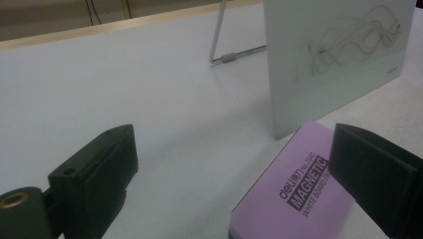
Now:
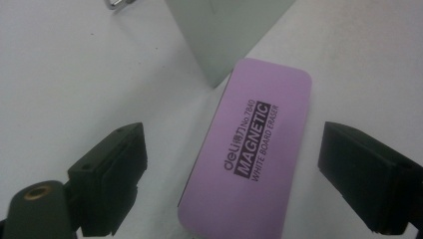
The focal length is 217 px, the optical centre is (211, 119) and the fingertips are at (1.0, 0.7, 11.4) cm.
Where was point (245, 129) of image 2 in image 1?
[303, 173]
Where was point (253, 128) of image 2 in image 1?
[311, 174]
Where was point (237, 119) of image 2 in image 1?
[298, 162]
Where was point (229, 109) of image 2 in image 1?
[292, 153]
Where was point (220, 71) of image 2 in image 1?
[288, 127]
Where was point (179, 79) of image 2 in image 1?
[249, 124]
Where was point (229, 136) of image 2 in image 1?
[288, 173]
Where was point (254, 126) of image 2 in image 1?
[312, 173]
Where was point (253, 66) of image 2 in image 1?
[318, 129]
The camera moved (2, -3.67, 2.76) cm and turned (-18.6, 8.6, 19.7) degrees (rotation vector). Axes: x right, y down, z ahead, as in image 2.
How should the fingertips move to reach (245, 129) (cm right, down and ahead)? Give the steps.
Same point in image 1: (303, 173)
Lens distortion: small
With the camera's turn undone = (303, 173) rotated by (18.6, -8.6, -19.7) degrees = (267, 75)
Disparity in y = 75 - 129 = -54 px
Pixels from centre = 75 - 119 = -44 px
Depth = (focal length * move down - pixels from centre * move ahead) / disparity = (217 * (-3.67) - (-44) * 2.76) / (-54) = (-796.39 - (-121.44)) / (-54) = -674.95 / (-54) = 12.5 cm
Right of the camera = (x - centre x) * depth / focal length = (245 - 211) * 12.5 / 217 = 2.0 cm
Down from the camera = (y - centre y) * depth / focal length = (129 - 119) * 12.5 / 217 = 0.6 cm
From the fingertips = (right, down, depth) - fingertips = (2.0, 0.6, 12.5) - (1.0, 0.7, 11.4) = (1.0, -0.1, 1.1) cm
Would the fingertips close on that exact spot? maybe
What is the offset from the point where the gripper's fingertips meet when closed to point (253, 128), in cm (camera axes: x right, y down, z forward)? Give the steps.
Same point in image 1: (311, 174)
Lens distortion: small
With the camera's turn undone = (311, 174) rotated by (18.6, -8.6, -19.7) degrees = (274, 73)
Disparity in y = 73 - 128 = -55 px
Pixels from centre = 73 - 119 = -46 px
Depth = (focal length * move down - pixels from centre * move ahead) / disparity = (217 * (-3.67) - (-46) * 2.76) / (-55) = (-796.39 - (-126.96)) / (-55) = -669.43 / (-55) = 12.2 cm
Right of the camera = (x - centre x) * depth / focal length = (253 - 211) * 12.2 / 217 = 2.4 cm
Down from the camera = (y - centre y) * depth / focal length = (128 - 119) * 12.2 / 217 = 0.5 cm
From the fingertips = (right, down, depth) - fingertips = (2.4, 0.5, 12.2) - (1.0, 0.7, 11.4) = (1.4, -0.2, 0.8) cm
Would the fingertips close on that exact spot? maybe
